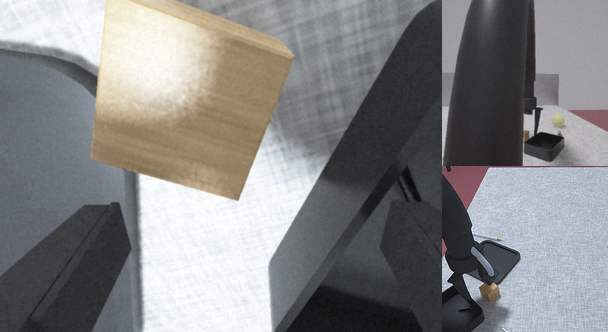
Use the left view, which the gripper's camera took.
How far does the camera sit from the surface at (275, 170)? approx. 0.113 meters
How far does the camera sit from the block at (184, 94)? approx. 0.064 meters
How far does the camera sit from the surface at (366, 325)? approx. 0.133 meters
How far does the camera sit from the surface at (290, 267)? approx. 0.109 meters
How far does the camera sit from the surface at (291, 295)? approx. 0.101 meters
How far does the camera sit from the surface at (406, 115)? approx. 0.072 meters
